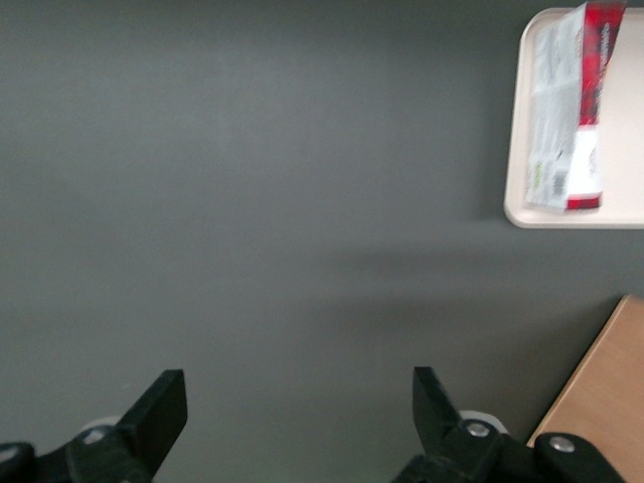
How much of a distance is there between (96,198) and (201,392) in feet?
1.040

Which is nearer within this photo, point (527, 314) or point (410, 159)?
point (410, 159)

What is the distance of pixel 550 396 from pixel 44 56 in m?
0.844

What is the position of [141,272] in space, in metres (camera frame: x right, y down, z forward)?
(-0.257, 0.036, 0.544)

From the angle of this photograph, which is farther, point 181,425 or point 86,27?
point 86,27

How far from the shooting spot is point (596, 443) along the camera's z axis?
51.4 cm

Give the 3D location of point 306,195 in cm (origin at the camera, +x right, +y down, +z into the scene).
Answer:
(-2.5, -6.8, 52.4)

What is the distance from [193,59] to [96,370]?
0.463 m

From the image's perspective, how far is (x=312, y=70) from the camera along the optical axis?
0.489 metres

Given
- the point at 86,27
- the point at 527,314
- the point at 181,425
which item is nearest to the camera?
the point at 181,425

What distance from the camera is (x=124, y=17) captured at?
472mm

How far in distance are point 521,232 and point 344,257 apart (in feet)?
0.812

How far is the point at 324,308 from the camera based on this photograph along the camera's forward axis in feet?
1.836

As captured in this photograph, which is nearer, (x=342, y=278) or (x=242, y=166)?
(x=242, y=166)

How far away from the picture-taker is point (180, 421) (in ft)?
0.475

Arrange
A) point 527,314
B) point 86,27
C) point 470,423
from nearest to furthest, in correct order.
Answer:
point 470,423 → point 86,27 → point 527,314

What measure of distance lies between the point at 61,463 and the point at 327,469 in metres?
0.604

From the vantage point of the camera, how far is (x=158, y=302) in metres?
0.554

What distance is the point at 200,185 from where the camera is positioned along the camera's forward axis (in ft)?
1.702

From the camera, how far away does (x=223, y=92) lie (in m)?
0.493

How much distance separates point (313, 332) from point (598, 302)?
16.35 inches

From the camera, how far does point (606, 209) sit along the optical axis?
1.734 feet

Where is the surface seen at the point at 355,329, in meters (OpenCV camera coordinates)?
(0.045, 0.120, 0.568)
